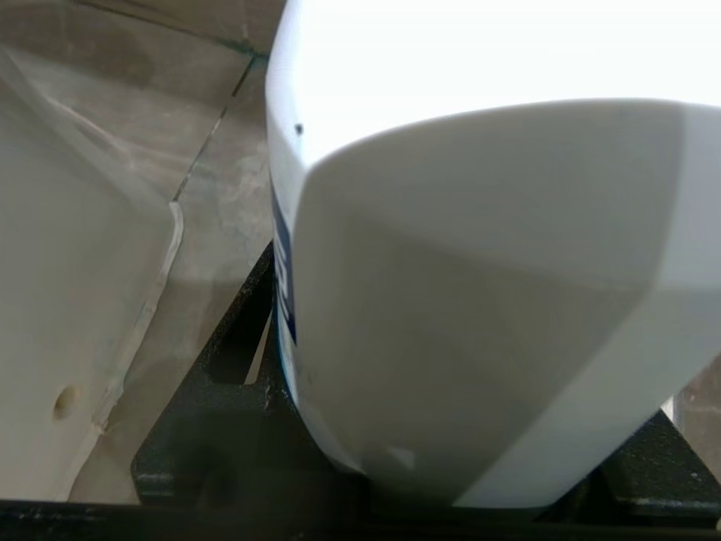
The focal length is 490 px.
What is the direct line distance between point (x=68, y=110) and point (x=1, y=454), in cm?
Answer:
27.0
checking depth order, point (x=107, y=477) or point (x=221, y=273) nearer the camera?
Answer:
point (x=107, y=477)
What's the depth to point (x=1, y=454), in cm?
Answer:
19.8
